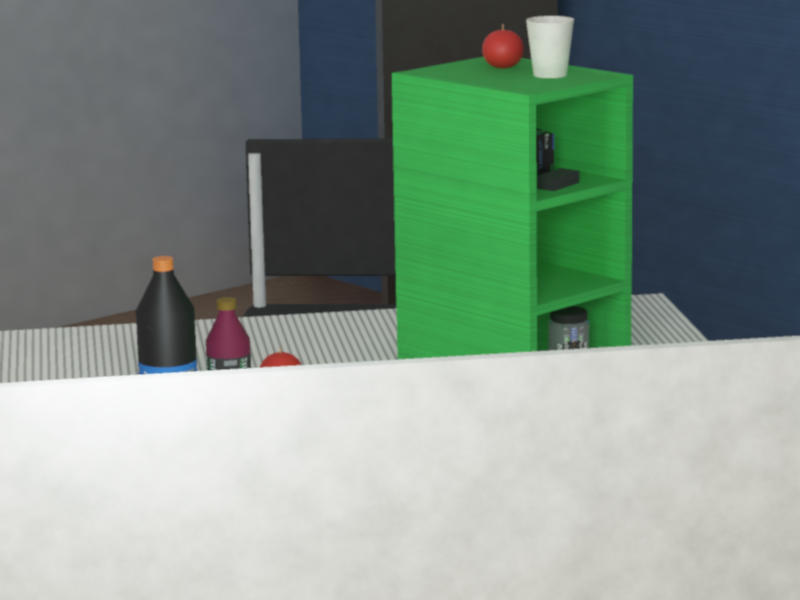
nearest to cam (the block seen at (x=557, y=179)|the surface at (x=80, y=303)): the block seen at (x=557, y=179)
the surface at (x=259, y=503) distance from lens: 3.27 m
farther target (the cup seen at (x=550, y=45), the surface at (x=643, y=118)): the surface at (x=643, y=118)
range to the surface at (x=435, y=93): 3.86 m
the cup seen at (x=550, y=45) ↔ the surface at (x=643, y=118) distance: 2.71 m
the surface at (x=259, y=503) / the block seen at (x=557, y=179) distance: 0.85 m
which nearer the surface at (x=771, y=508) or the surface at (x=601, y=110): the surface at (x=771, y=508)
